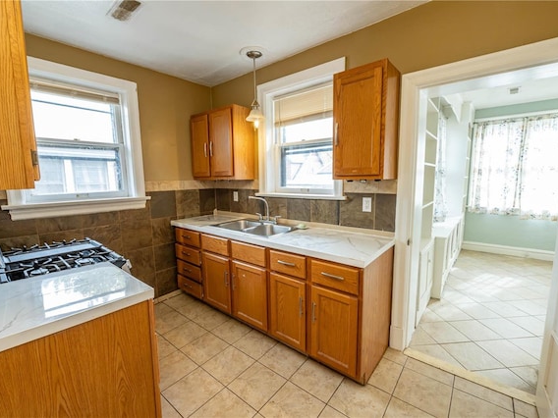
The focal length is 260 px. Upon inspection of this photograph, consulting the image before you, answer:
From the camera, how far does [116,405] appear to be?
41.2 inches

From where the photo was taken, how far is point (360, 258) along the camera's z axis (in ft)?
5.21

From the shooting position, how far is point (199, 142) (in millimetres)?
3059

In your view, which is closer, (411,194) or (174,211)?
(411,194)

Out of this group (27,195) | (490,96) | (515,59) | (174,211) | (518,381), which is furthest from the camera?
(490,96)

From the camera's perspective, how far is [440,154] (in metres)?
3.45

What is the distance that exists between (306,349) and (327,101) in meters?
2.15

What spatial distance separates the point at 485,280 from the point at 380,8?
353 cm

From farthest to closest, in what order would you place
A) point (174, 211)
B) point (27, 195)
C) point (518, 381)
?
point (174, 211) → point (27, 195) → point (518, 381)

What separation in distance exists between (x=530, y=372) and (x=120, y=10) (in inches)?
152

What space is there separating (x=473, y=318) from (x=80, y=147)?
4126mm

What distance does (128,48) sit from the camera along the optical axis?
2.32m

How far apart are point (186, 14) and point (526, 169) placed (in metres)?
5.22

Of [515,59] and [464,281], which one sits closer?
[515,59]

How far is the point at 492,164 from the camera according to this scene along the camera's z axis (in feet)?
14.5

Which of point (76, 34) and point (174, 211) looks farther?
point (174, 211)

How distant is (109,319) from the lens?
1.01 meters

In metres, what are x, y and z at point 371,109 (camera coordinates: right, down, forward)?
(0.65, -0.69, 1.80)

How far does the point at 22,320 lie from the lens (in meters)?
0.88

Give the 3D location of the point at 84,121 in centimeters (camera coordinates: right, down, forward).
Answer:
(-184, -83, 244)

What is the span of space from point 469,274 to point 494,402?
249 cm

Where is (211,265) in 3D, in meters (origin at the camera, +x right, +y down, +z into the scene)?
(-0.67, 0.57, 2.59)

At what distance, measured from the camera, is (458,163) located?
165 inches
